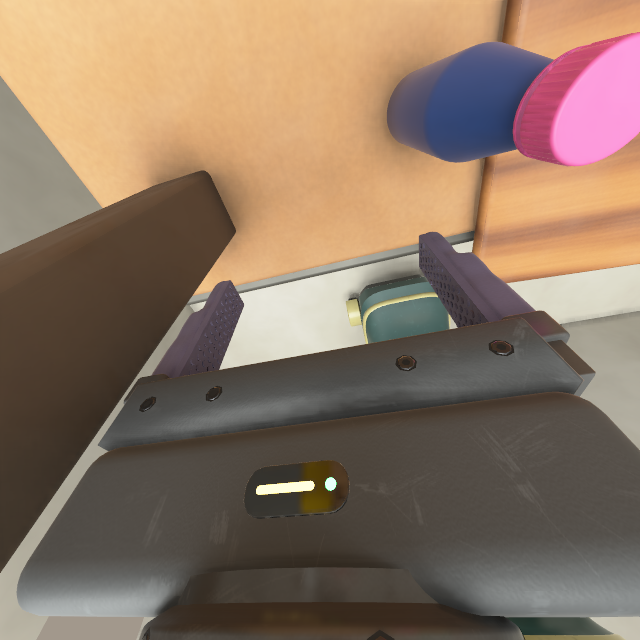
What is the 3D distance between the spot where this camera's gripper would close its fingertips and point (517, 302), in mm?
96

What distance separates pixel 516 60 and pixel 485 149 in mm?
25

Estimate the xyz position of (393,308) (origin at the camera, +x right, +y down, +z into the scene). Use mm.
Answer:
(282, -44, 959)

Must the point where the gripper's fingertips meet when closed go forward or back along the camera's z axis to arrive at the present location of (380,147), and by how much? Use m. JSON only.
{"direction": "forward", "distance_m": 0.058}

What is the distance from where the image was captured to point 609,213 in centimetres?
21.7

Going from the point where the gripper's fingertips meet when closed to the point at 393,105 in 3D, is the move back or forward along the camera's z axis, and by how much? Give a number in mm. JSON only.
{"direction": "forward", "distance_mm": 24}

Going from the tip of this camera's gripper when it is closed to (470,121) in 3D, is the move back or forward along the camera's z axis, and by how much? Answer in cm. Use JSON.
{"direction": "back", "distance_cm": 5.2}

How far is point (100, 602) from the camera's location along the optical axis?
0.135ft

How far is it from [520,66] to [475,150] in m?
0.026

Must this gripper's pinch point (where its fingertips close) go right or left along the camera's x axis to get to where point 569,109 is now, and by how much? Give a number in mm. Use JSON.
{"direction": "right", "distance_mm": 61}

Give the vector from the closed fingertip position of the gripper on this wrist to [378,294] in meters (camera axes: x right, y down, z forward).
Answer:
(0.224, -0.070, 0.812)

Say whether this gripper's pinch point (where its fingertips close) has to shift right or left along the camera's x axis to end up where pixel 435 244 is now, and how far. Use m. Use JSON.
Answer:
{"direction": "right", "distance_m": 0.055}

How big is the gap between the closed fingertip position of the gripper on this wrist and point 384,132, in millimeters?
143

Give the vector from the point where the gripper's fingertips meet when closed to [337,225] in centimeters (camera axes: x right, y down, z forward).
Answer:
(1.6, -6.6, 10.0)

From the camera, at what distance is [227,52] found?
0.173m

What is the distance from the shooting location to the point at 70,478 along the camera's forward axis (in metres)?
0.684

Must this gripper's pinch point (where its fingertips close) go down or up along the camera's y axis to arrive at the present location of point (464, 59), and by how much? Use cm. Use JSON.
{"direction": "up", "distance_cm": 8.0}

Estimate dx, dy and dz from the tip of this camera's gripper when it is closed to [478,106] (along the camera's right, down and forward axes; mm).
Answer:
(57, -51, -57)

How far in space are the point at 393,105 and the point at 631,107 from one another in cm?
15.0

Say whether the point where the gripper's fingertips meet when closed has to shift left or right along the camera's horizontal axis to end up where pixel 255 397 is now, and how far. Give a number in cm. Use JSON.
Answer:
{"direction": "left", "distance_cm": 1.8}
